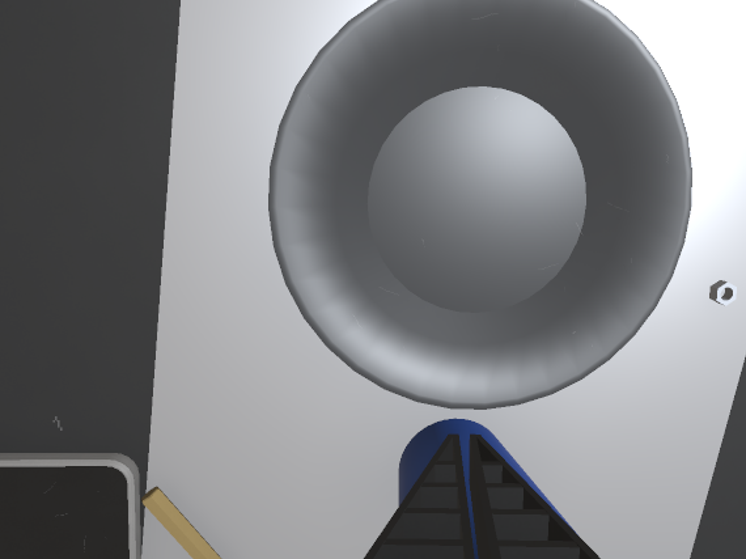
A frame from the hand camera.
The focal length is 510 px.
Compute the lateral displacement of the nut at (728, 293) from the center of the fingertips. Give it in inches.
Right by 5.0 inches

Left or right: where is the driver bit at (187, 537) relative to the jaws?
Left

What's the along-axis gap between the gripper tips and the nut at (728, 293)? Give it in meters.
About 0.092 meters

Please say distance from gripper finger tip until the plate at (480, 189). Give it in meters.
About 0.105 meters

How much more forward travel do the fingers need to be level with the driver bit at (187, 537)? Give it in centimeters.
About 5.1 centimeters

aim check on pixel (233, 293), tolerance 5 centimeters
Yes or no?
No

